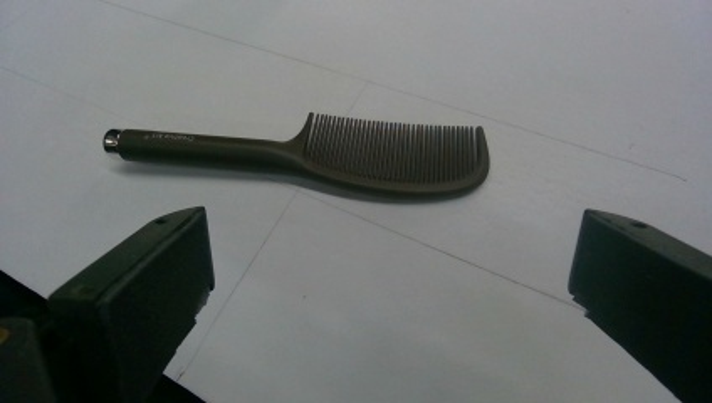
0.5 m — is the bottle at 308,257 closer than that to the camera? Bottle not visible.
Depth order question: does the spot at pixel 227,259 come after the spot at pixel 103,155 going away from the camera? No.
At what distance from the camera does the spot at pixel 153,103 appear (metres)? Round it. Approximately 0.25 m.
